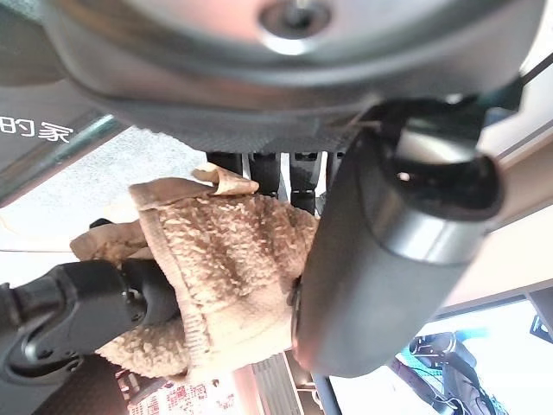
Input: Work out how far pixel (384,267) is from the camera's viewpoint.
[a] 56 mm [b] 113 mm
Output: a
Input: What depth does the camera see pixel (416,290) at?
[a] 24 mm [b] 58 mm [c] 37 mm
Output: b
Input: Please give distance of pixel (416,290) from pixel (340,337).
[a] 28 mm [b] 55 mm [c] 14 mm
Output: a
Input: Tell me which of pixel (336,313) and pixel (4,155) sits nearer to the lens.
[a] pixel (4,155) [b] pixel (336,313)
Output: b
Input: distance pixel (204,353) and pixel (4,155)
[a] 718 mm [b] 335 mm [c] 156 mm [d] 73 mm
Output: b
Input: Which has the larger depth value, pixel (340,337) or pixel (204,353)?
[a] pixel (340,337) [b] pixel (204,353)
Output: b
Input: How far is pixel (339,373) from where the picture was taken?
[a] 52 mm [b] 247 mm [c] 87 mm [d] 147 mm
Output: c
